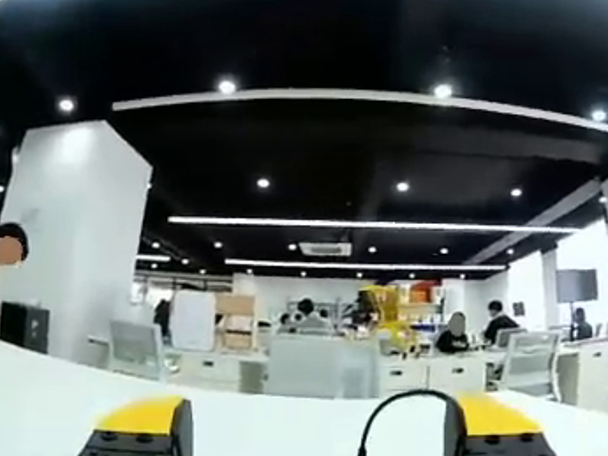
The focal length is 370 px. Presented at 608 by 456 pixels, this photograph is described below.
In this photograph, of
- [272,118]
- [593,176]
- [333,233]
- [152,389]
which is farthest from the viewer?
[333,233]

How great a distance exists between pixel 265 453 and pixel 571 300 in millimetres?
3840

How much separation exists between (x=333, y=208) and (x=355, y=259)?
32.02 inches

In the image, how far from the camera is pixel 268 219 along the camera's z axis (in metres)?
5.297

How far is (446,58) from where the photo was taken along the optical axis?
248.7cm

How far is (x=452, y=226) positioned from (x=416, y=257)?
0.768 metres

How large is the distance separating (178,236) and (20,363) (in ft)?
15.464

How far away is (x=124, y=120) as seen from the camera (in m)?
3.354

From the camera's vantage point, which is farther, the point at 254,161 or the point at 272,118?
the point at 254,161

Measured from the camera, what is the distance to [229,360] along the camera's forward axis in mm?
2239

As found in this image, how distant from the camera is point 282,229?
5346mm

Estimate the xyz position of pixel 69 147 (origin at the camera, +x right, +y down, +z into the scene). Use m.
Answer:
(-2.011, -0.683, 2.682)

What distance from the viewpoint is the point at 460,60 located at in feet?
8.113

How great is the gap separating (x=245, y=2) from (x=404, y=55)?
1.230 m

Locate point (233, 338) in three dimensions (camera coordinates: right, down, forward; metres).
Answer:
(-0.583, 0.915, 2.943)

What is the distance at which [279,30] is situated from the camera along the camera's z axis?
7.879 ft

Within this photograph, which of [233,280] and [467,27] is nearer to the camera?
[467,27]

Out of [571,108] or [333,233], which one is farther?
[333,233]

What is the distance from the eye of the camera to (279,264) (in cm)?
543.7

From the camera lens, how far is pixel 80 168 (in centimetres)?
262.9

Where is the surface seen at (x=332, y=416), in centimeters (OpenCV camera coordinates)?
(5.9, 40.9, 73.3)

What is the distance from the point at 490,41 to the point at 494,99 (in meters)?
0.719

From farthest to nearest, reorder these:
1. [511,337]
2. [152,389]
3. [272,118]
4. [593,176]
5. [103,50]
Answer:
[593,176] → [272,118] → [103,50] → [511,337] → [152,389]
